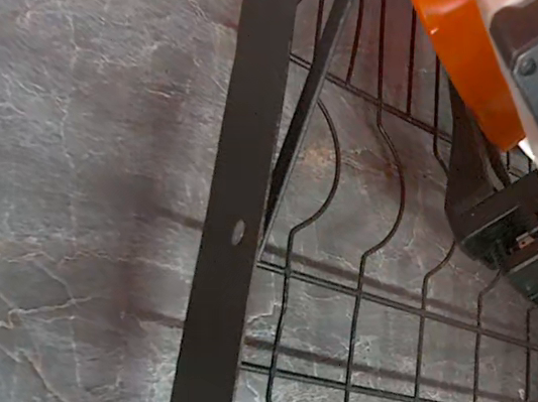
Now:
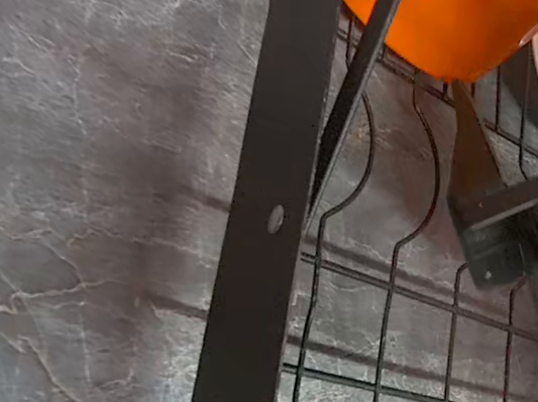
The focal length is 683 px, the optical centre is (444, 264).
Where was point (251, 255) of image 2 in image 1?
[217, 268]
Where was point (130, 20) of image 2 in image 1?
[112, 64]
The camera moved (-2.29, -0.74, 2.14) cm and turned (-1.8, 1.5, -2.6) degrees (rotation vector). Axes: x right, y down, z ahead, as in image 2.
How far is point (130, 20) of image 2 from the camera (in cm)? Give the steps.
Same point in image 1: (112, 64)
Lens distortion: small, but non-square pixels can throw off triangulation
Estimated depth ≈ 23.8 cm
